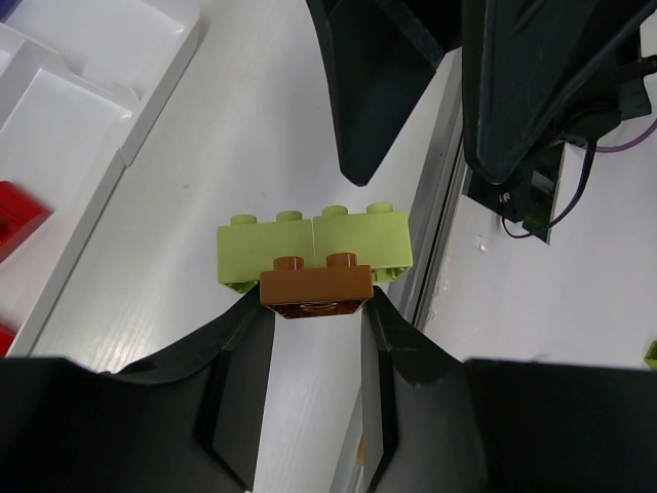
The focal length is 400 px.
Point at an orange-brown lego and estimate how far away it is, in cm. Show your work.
Position in the image: (295, 292)
Opposite edges: (261, 289), (370, 282)
Size in pixels = √((370 − 261)² + (289 − 282)²) = 109 px
Actual size ≈ 3.1 cm
Depth = focal length × actual size / size in pixels = 400 × 3.1 / 109 = 11.4 cm
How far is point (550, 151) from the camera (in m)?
0.47
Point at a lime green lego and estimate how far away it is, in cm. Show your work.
Position in the image: (375, 235)
Opposite edges: (315, 246), (409, 240)
Size in pixels = √((409 − 315)² + (246 − 240)²) = 94 px
Actual size ≈ 3.2 cm
Depth = focal length × actual size / size in pixels = 400 × 3.2 / 94 = 13.6 cm
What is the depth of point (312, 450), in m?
0.33
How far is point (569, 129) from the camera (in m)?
0.35
